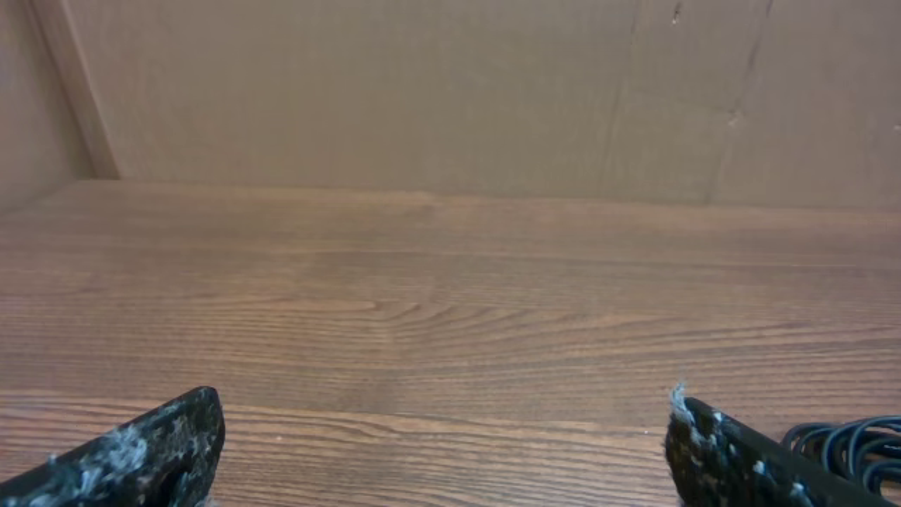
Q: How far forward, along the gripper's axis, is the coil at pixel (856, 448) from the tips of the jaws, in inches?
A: The coil at pixel (856, 448): 4.8 inches.
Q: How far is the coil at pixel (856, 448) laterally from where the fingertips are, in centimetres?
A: Roughly 24.2 centimetres to the right for the coil at pixel (856, 448).
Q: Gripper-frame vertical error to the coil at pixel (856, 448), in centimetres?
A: For the arm to point straight at the coil at pixel (856, 448), its up/down shift in the end effector's frame is 15.1 centimetres down.
